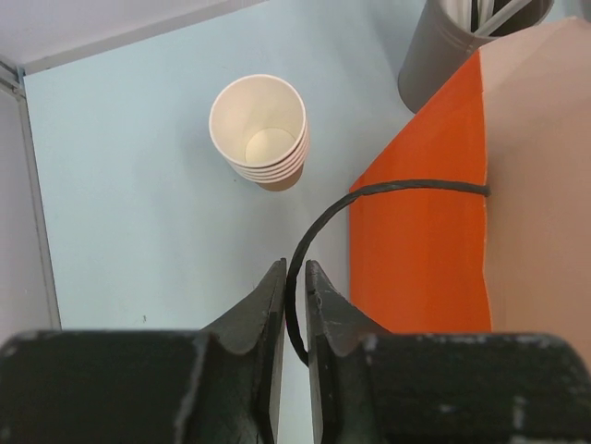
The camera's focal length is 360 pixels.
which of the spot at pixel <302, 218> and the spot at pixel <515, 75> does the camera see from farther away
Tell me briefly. The spot at pixel <302, 218> is more distant.
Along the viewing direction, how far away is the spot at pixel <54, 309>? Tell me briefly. Its depth is about 447 mm.
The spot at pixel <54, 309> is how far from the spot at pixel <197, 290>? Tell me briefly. Just about 186 mm.
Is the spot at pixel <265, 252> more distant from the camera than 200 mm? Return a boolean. true
